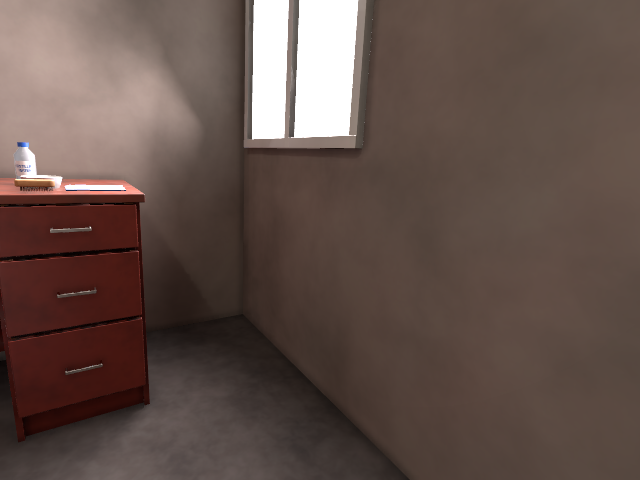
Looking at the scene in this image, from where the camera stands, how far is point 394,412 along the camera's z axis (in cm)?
112.1

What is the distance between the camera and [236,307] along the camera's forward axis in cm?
212.9

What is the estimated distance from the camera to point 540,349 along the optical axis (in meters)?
0.742

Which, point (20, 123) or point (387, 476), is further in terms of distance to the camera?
point (20, 123)

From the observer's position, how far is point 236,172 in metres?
1.960

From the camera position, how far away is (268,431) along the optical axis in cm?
124.6

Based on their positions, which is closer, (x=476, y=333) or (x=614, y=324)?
(x=614, y=324)

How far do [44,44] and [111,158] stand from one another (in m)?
0.474

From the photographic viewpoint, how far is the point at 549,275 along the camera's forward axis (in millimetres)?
718

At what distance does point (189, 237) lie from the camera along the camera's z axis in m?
1.894

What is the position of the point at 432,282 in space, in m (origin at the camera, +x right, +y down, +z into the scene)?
(0.298, 0.113, 0.961)

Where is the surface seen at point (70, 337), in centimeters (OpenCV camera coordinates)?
(-78.6, 30.7, 114.4)

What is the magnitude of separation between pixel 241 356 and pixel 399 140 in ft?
4.011

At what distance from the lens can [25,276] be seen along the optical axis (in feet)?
3.438

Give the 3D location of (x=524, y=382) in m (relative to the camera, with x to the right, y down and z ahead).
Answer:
(0.437, 0.304, 0.775)

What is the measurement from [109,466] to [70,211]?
2.503 feet

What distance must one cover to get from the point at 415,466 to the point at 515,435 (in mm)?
381

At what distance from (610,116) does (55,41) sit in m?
1.845

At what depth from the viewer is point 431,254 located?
95.7 centimetres

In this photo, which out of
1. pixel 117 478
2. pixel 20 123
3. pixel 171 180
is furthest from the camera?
pixel 171 180

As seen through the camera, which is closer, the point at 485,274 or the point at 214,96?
the point at 485,274

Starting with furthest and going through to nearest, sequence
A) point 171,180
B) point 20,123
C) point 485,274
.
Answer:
point 171,180 > point 20,123 > point 485,274

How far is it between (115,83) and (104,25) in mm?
225
